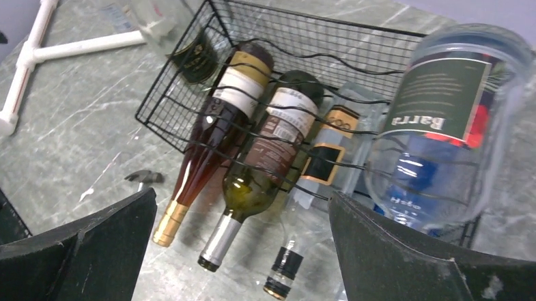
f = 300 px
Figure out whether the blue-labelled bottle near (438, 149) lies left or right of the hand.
right

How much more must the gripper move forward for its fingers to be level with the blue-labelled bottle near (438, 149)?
6.1 centimeters

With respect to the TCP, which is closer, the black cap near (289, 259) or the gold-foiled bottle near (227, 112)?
the black cap

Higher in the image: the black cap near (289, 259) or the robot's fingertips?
the robot's fingertips

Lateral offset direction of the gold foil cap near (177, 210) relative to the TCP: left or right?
left

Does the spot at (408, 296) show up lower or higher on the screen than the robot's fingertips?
lower

